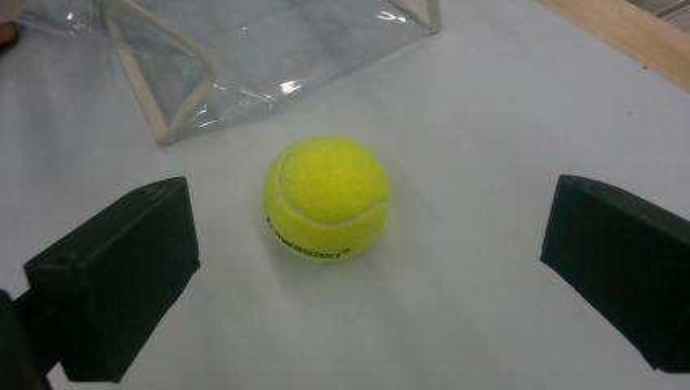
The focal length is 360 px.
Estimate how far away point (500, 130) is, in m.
0.248
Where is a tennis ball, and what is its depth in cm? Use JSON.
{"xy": [326, 192], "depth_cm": 16.0}
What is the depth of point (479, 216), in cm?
21.6
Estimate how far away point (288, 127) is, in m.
0.261
